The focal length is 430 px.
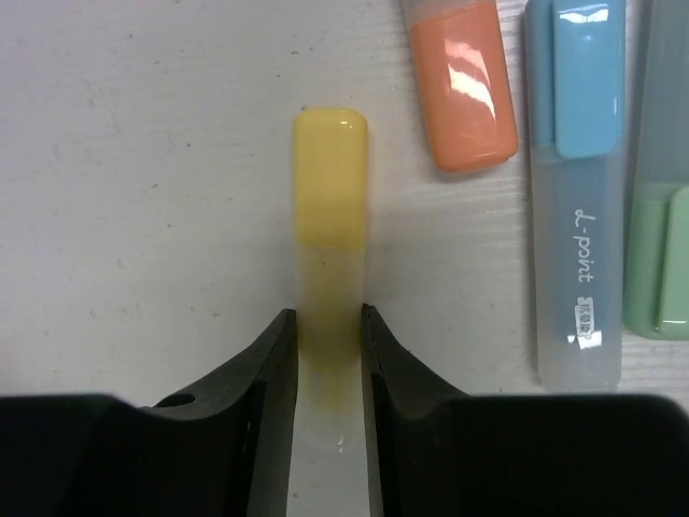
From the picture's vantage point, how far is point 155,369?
0.587 feet

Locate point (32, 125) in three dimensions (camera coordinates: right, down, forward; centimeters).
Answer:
(-12.2, -5.3, 16.3)

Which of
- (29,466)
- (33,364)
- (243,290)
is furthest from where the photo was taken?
(33,364)

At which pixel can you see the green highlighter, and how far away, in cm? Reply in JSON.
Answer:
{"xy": [659, 259], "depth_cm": 11.4}

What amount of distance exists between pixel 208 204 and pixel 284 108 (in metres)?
0.04

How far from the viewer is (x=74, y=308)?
0.592 feet

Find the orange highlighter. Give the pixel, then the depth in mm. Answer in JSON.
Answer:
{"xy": [465, 86], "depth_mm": 112}

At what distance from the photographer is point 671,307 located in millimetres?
114

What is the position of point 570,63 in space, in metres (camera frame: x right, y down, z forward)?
(0.057, -0.050, 0.107)

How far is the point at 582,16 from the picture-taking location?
104mm

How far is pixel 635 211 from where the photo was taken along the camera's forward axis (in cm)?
11.6

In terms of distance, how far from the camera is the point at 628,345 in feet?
0.45

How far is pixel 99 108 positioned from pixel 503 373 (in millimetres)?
174

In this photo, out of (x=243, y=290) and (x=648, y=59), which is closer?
(x=648, y=59)

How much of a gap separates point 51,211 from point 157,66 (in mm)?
76

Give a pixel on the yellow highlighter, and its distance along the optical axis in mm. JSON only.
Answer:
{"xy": [329, 183], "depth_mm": 124}

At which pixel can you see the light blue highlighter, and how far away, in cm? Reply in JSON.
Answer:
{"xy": [576, 215], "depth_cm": 11.7}

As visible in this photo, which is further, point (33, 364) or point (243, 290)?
point (33, 364)

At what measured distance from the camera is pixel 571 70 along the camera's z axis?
107mm

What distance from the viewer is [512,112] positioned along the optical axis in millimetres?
115

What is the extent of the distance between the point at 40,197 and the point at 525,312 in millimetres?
191
